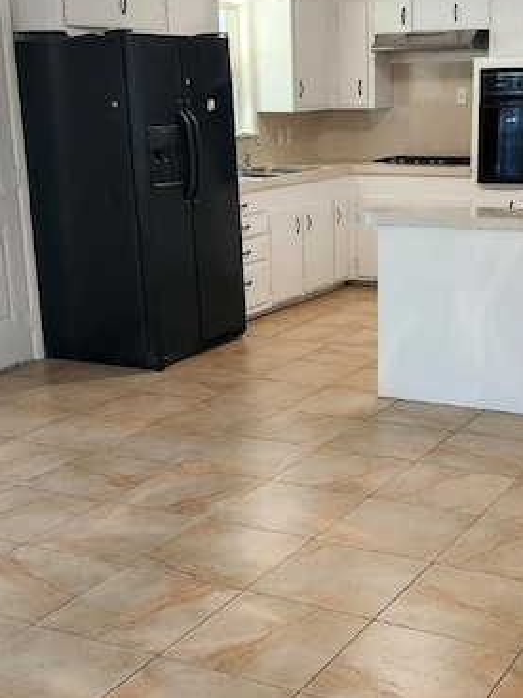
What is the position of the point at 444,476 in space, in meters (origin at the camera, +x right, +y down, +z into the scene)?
(0.70, 0.49, 4.01)

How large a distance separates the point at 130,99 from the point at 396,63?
10.4 feet

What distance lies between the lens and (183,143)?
5733 mm

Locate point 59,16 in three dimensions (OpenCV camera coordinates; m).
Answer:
(-1.04, -1.73, 5.69)

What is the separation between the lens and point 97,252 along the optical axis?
5.79m

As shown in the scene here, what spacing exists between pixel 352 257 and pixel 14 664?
5580 mm

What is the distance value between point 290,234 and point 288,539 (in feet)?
13.0

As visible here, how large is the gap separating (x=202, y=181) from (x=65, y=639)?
11.3 ft

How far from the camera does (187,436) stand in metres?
4.62

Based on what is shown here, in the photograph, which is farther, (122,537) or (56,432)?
(56,432)

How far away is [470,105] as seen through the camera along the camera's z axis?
7.76 m

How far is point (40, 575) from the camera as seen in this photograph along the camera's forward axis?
334cm

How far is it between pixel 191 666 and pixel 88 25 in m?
4.09

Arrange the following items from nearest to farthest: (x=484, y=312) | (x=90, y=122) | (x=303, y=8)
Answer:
(x=484, y=312) < (x=90, y=122) < (x=303, y=8)

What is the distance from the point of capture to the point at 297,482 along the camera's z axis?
401 centimetres

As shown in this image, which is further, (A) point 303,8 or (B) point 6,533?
(A) point 303,8

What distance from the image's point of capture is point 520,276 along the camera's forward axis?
458cm

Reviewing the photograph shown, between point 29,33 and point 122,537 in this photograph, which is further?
point 29,33

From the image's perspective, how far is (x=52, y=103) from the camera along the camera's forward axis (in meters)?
5.74

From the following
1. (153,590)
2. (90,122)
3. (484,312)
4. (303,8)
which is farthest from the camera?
(303,8)

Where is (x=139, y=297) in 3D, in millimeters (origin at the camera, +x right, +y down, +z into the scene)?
(-643, -269, 5703)

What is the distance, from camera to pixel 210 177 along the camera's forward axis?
19.5 ft

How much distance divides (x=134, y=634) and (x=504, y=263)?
8.17 ft
